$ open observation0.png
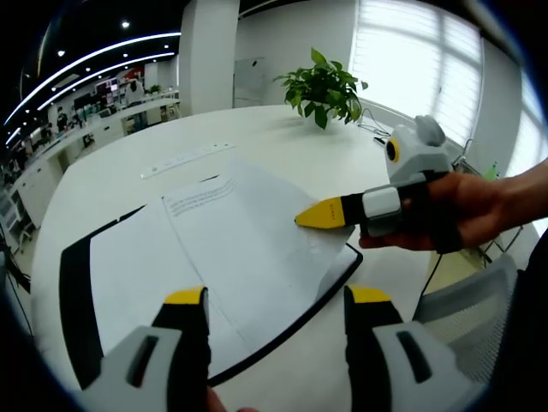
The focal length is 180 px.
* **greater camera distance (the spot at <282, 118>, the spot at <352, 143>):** spot at <282, 118>
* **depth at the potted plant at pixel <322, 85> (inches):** 24.5
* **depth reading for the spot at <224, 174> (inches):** 14.8
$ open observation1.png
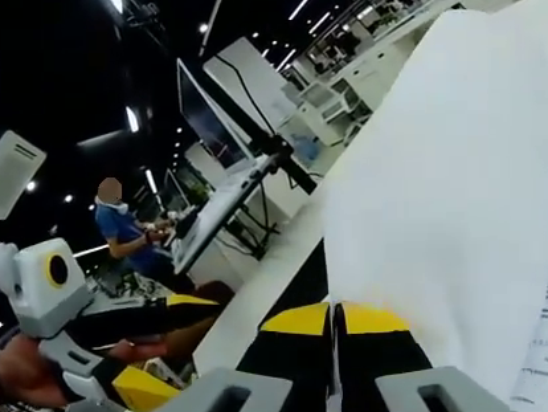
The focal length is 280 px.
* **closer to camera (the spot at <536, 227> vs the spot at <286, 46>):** spot at <536, 227>
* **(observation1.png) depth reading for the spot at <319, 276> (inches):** 13.3
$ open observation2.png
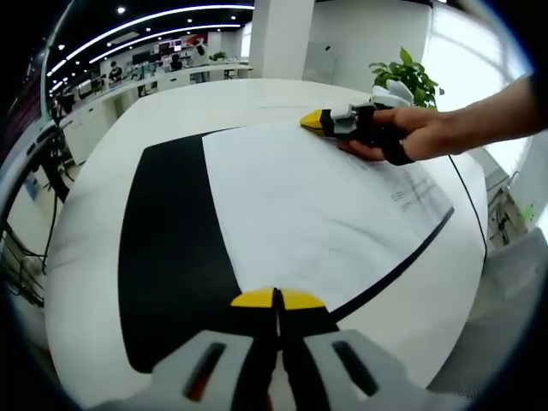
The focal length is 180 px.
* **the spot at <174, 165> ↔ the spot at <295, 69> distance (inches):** 121.4
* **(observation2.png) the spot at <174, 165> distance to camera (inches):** 8.5
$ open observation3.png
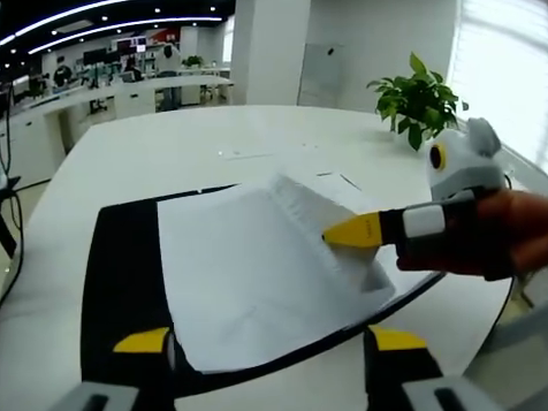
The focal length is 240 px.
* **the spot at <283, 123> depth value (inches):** 33.8
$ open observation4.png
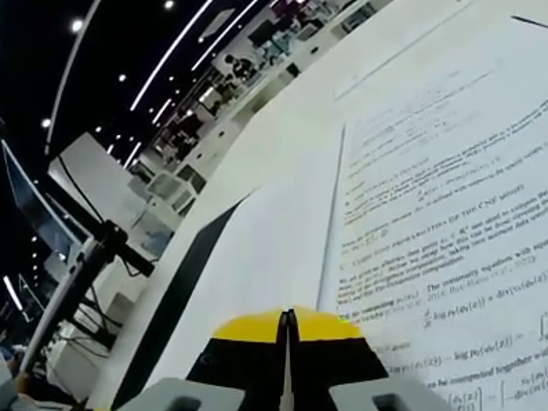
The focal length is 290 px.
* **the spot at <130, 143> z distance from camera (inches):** 203.3
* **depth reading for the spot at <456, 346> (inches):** 2.7
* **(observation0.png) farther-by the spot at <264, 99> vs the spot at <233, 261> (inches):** 100.5
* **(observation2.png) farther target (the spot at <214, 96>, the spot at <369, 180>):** spot at <214, 96>
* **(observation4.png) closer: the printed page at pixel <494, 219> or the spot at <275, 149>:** printed page at pixel <494, 219>
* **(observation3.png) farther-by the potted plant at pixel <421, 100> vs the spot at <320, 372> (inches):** 20.9
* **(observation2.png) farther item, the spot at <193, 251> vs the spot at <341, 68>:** spot at <341, 68>
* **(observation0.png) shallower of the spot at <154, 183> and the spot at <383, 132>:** spot at <154, 183>
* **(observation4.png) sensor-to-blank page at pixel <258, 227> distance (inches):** 10.4
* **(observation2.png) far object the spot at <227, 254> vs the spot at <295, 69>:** spot at <295, 69>
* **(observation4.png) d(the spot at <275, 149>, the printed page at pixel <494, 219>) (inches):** 14.7
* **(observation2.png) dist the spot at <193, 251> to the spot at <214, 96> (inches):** 21.6
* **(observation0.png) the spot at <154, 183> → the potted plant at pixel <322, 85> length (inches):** 28.2
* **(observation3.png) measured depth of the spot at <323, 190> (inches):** 17.7
